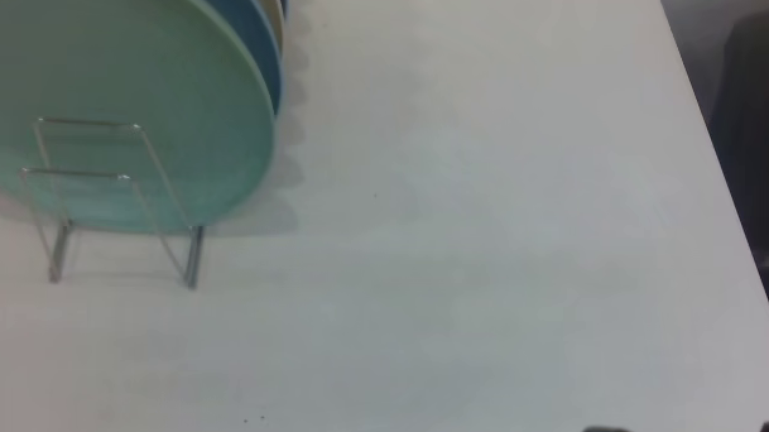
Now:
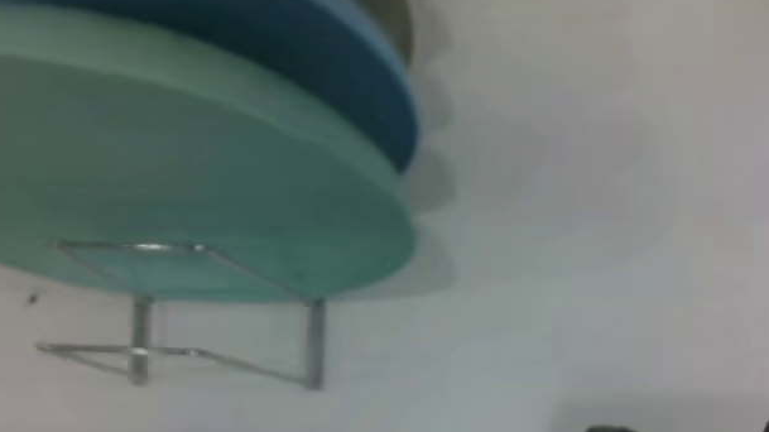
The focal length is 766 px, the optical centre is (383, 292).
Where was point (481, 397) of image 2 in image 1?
[309, 295]
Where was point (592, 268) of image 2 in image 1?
[387, 223]
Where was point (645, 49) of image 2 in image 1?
[423, 110]
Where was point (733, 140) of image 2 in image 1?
[474, 160]
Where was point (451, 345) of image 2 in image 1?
[290, 264]
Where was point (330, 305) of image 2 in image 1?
[205, 238]
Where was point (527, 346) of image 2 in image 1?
[342, 266]
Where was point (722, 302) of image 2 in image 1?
[466, 245]
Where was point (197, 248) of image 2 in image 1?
[126, 143]
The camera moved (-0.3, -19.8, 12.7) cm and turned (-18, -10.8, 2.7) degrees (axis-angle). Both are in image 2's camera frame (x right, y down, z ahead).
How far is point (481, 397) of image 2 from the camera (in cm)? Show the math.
In image 1: (309, 295)
Lens distortion: small
With the camera's turn undone = (309, 295) rotated by (18, 10.8, -2.7) degrees = (449, 46)
Disparity in y = 46 - 397 = -351 px
Pixels from centre = 46 - 292 = -246 px
Depth = (focal length × move down - pixels from centre × move ahead) / disparity = (766 × (-19.8) - (-246) × 12.7) / (-351) = (-15166.8 - (-3124.2)) / (-351) = -12042.6 / (-351) = 34.3 cm
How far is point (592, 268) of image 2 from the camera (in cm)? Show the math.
In image 1: (387, 223)
Lens distortion: small
With the camera's turn undone = (387, 223) rotated by (18, 10.8, -2.7) degrees = (531, -44)
Disparity in y = -44 - 268 = -312 px
Pixels from centre = -44 - 292 = -336 px
Depth = (focal length × move down - pixels from centre × move ahead) / disparity = (766 × (-19.8) - (-336) × 12.7) / (-312) = (-15166.8 - (-4267.2)) / (-312) = -10899.6 / (-312) = 34.9 cm
